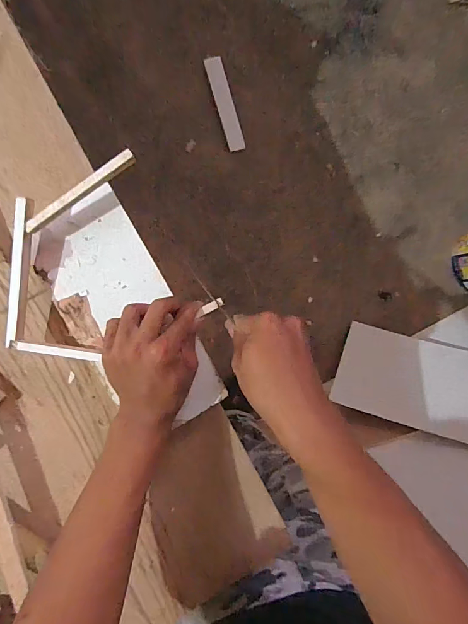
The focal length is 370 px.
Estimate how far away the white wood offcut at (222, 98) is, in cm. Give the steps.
Edge pixels: (211, 57), (238, 151)
Physical size: about 31.7 cm
Apparent size = sqrt((238 - 211)^2 + (151 - 57)^2) = 98 px
Depth = focal length * physical size / apparent size = 370 * 31.7 / 98 = 119.7 cm
